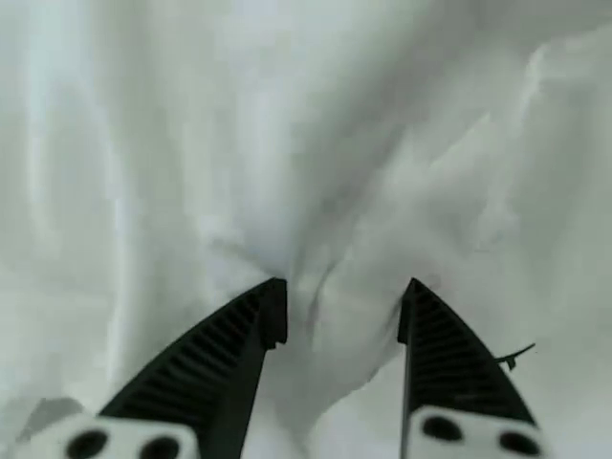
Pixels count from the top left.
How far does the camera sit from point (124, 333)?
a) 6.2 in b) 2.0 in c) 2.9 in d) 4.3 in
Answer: a)
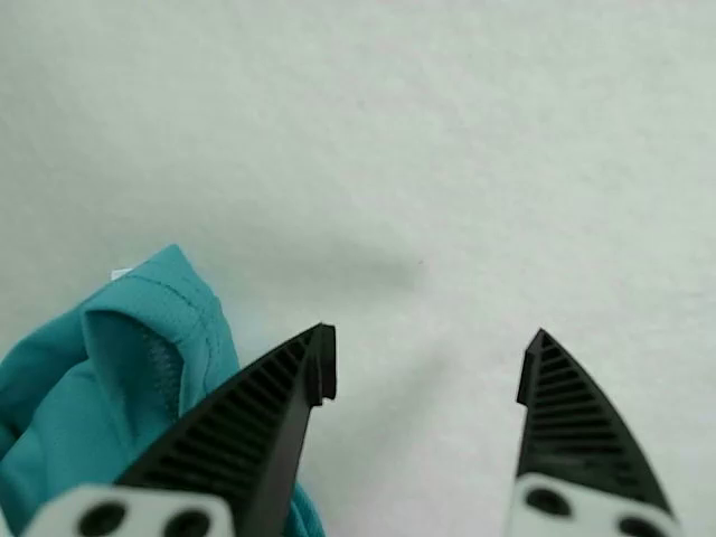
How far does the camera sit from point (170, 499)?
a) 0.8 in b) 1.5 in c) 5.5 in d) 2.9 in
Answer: d)
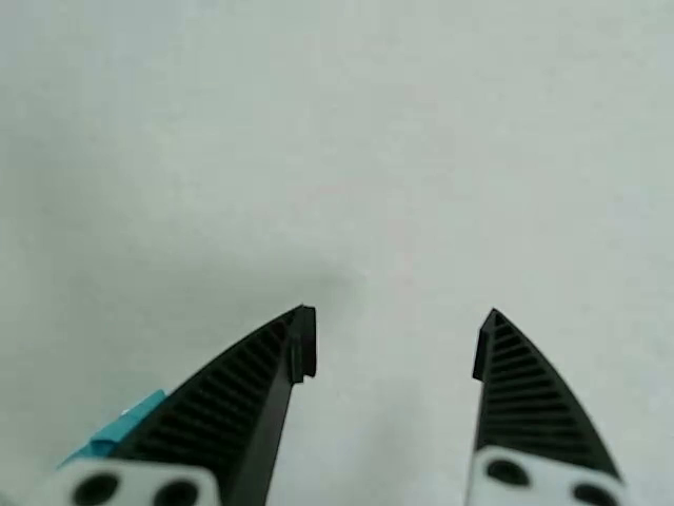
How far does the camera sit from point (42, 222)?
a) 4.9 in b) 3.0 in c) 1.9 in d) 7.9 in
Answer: d)
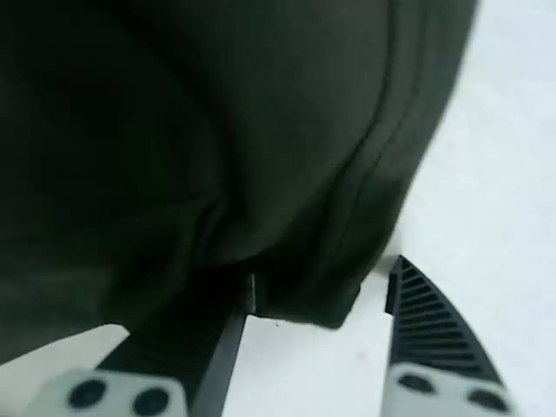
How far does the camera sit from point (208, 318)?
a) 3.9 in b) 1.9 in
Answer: a)
